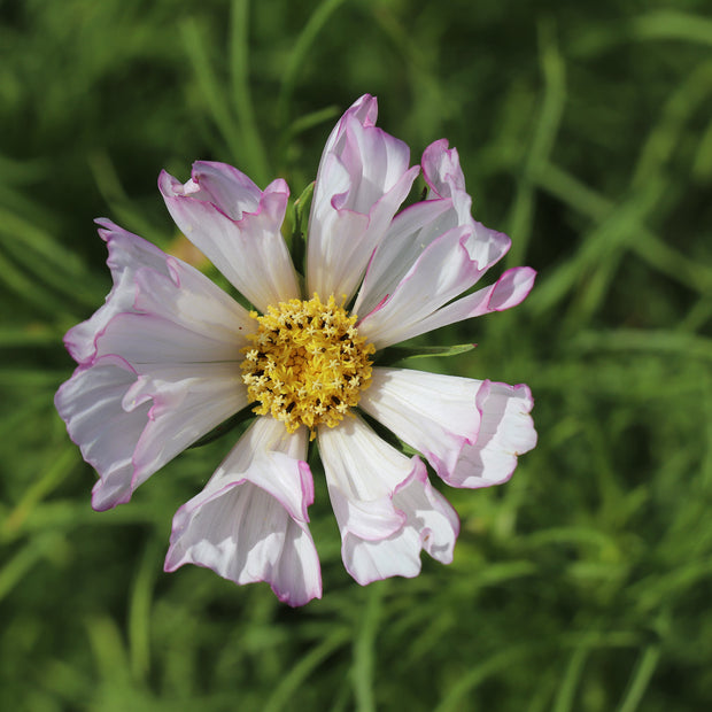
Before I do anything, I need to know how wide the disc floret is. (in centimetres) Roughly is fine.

2 centimetres

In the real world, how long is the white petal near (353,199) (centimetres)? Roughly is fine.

3 centimetres

